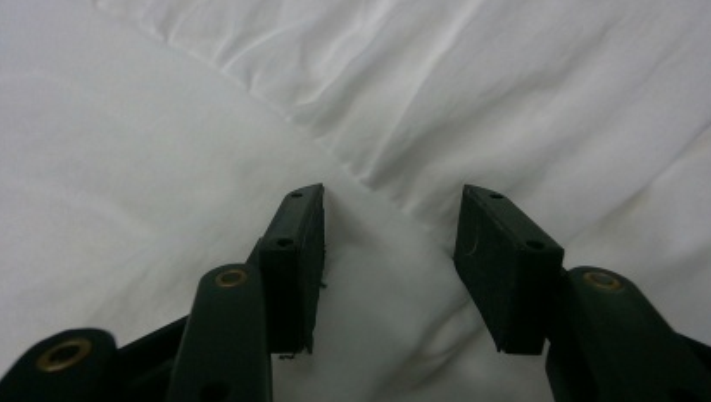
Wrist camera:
the surface at (670,342) to the surface at (81,223) straight line = 21 centimetres
the surface at (349,14) z-depth = 17 centimetres
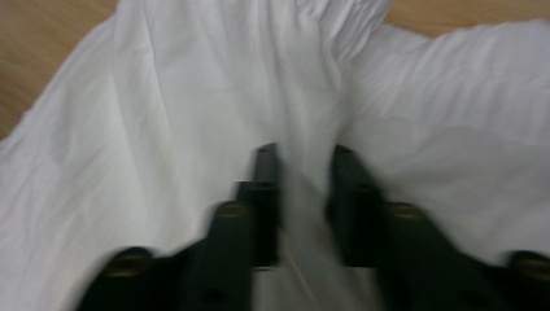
the surface at (367,235) to the surface at (101,298) straight line = 6 centimetres
the surface at (359,228) z-depth = 7 centimetres
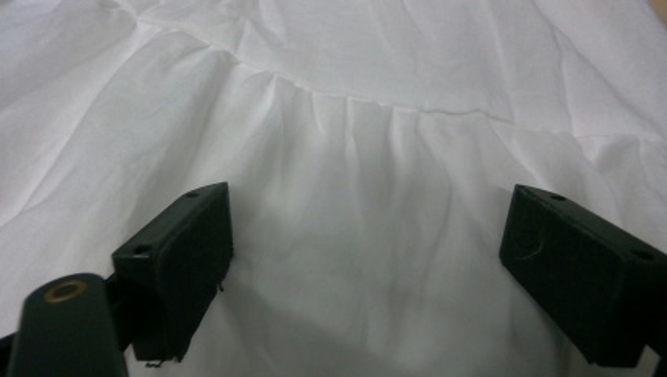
the surface at (490,305) to the surface at (392,190) straight line = 6 centimetres
the surface at (490,305) z-depth = 13 centimetres
